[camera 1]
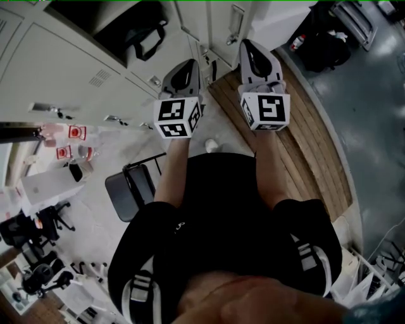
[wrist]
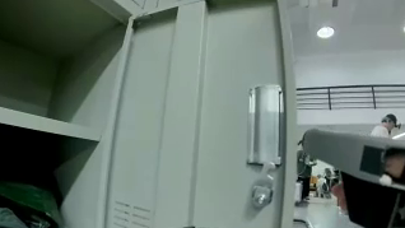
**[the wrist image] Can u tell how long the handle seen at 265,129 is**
0.092 m

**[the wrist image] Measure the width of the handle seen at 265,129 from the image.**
0.035 m

